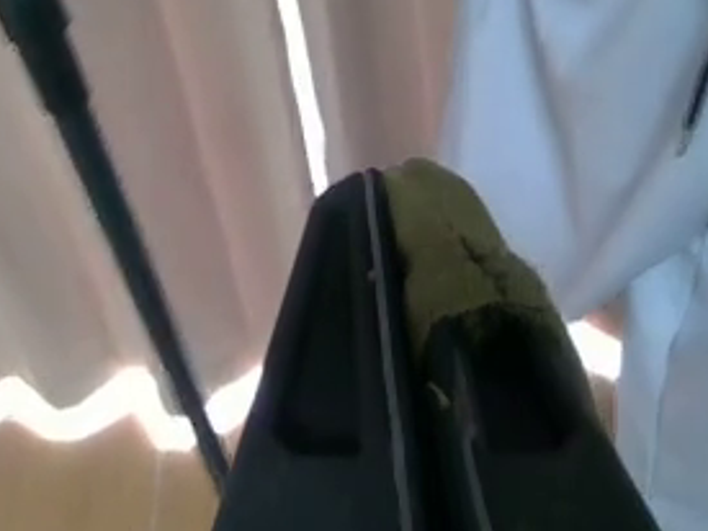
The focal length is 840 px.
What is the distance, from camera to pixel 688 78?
44.7 centimetres

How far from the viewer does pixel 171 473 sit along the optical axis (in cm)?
112.8

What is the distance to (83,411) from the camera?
1.200 metres

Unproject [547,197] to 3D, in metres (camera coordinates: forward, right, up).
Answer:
(0.632, 0.144, 0.052)

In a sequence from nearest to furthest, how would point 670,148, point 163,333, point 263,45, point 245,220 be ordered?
point 670,148 < point 163,333 < point 263,45 < point 245,220

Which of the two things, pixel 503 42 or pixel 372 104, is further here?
pixel 372 104

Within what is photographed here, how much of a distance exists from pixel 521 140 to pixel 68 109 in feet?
1.079

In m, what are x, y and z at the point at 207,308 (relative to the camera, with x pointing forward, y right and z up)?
(1.074, -0.189, -0.052)

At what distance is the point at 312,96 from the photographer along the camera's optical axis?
2.649ft

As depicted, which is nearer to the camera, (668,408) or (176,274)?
(668,408)

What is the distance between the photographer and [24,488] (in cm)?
113.6

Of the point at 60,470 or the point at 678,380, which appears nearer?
the point at 678,380

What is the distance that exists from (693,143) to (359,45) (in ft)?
1.255

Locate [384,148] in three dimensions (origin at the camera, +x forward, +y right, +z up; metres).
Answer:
(0.849, 0.030, 0.120)

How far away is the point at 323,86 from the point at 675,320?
380 millimetres

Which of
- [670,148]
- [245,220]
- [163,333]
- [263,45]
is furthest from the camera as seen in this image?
[245,220]

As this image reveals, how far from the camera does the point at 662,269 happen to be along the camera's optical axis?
604 millimetres

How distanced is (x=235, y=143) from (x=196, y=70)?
0.089 m

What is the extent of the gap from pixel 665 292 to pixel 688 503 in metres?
0.185

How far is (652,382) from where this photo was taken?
2.140 ft

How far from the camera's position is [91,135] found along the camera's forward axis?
473mm

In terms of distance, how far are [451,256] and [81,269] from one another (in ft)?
3.270

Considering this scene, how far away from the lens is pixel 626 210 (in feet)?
1.779
